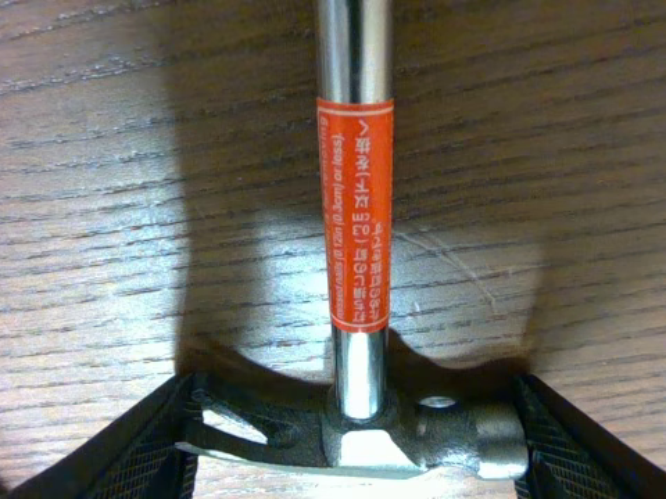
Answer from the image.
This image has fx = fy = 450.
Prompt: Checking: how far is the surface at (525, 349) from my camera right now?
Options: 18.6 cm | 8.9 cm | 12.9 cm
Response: 8.9 cm

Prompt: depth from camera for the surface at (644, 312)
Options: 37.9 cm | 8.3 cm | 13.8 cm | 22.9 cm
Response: 8.3 cm

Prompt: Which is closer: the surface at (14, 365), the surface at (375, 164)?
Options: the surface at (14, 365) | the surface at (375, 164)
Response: the surface at (375, 164)

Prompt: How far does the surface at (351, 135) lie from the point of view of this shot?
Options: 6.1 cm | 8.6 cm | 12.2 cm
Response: 6.1 cm

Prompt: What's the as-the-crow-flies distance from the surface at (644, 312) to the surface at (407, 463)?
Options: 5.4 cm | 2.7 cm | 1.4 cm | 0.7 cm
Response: 5.4 cm

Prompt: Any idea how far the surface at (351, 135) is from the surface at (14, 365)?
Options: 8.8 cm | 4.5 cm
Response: 8.8 cm

